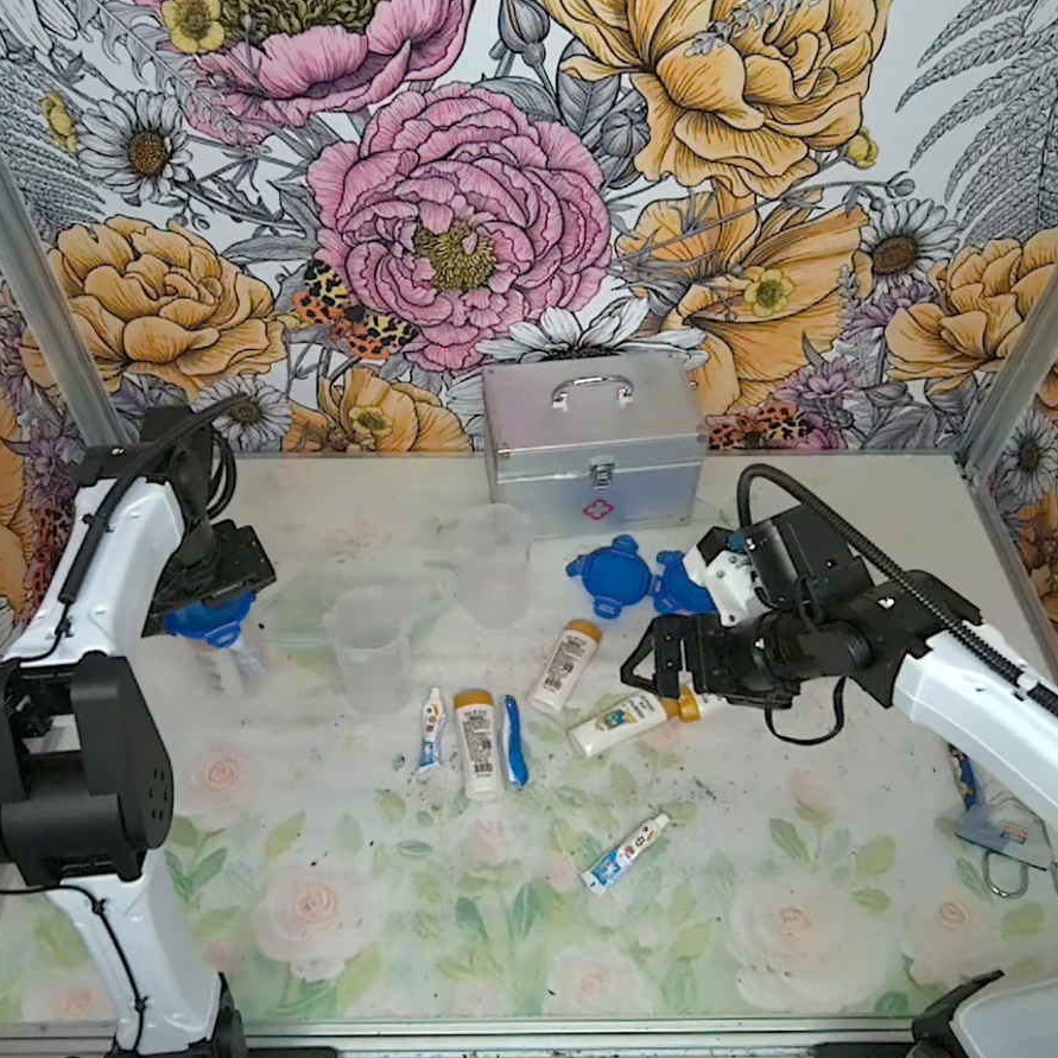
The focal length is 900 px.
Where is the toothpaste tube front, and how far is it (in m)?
(606, 867), 0.871 m
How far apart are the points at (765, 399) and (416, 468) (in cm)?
48.4
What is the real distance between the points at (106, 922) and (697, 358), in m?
0.898
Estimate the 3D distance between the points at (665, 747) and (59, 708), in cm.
62.5
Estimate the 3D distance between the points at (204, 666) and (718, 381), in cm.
72.3
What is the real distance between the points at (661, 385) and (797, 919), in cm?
61.5
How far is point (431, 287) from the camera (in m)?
1.074
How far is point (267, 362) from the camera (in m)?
1.159
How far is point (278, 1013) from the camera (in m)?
0.800
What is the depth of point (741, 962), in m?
0.825
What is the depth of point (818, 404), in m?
1.219
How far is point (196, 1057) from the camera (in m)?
0.641
